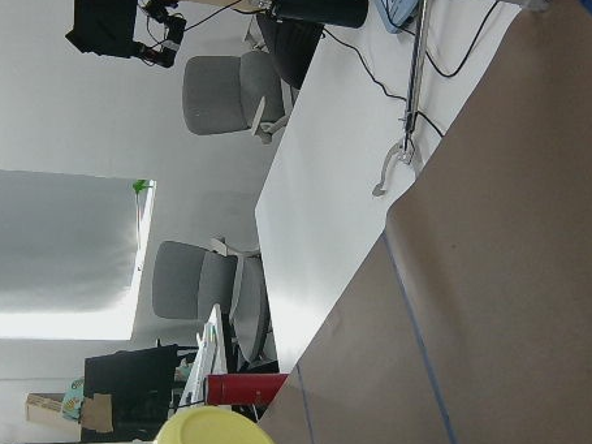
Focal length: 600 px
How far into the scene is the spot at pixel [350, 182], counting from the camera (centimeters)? 118.7
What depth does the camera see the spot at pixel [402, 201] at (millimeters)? 781
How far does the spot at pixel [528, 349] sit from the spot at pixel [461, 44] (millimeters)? 473
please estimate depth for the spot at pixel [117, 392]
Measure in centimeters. 211.5
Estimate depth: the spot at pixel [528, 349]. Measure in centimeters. 56.4
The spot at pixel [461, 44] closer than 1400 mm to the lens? yes
